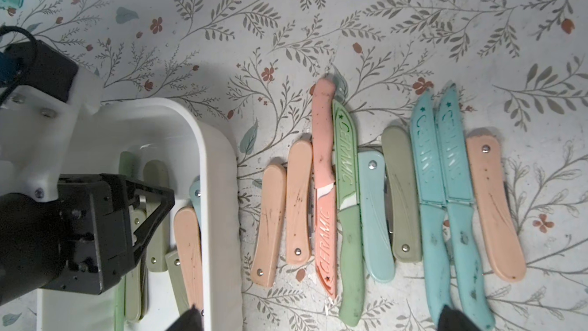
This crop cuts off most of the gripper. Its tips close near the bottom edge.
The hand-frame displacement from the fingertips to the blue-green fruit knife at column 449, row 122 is four inches to the right, zero inches up and six inches forward.
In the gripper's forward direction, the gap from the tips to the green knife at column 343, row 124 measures seven inches.
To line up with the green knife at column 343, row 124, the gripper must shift right.
